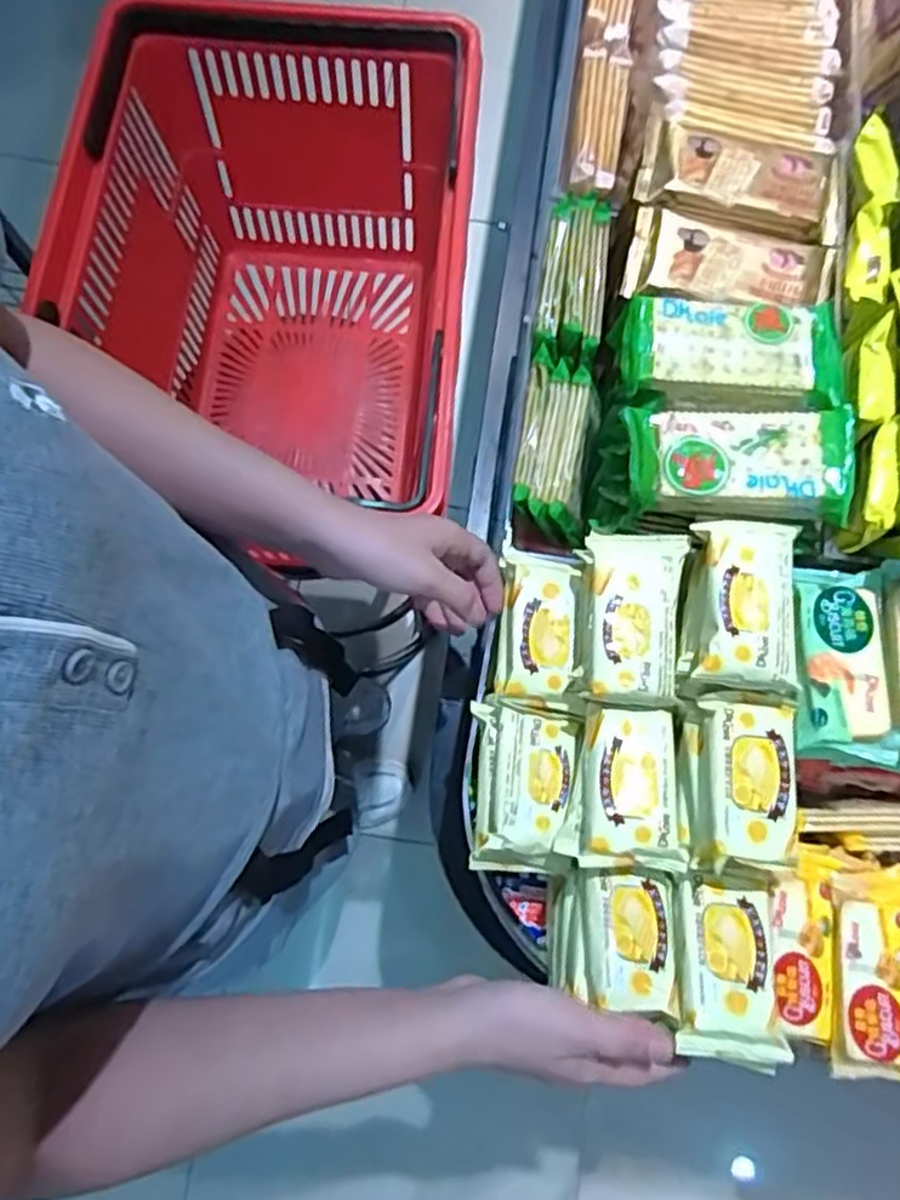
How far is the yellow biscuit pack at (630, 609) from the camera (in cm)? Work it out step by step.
Endpoints: (638, 535), (631, 705)
Physical size ≈ 10.2 cm
Apparent size = √((638 − 631)² + (705 − 535)²) = 170 px
Focal length ≈ 780 px
Depth = focal length × physical size ÷ apparent size = 780 × 10.2 ÷ 170 = 46.8 cm
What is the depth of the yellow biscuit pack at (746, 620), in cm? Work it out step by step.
Endpoints: (741, 521), (741, 692)
Physical size ≈ 9.8 cm
Apparent size = 692 − 521 = 171 px
Depth = focal length × physical size ÷ apparent size = 780 × 9.8 ÷ 171 = 44.7 cm
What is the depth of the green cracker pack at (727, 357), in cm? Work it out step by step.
Endpoints: (610, 344), (843, 356)
Physical size ≈ 14.1 cm
Apparent size = √((843 − 610)² + (356 − 344)²) = 233 px
Depth = focal length × physical size ÷ apparent size = 780 × 14.1 ÷ 233 = 47.2 cm
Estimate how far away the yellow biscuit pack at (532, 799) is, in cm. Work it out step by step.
Endpoints: (528, 709), (521, 872)
Physical size ≈ 10.4 cm
Apparent size = √((528 − 521)² + (872 − 709)²) = 163 px
Depth = focal length × physical size ÷ apparent size = 780 × 10.4 ÷ 163 = 49.8 cm
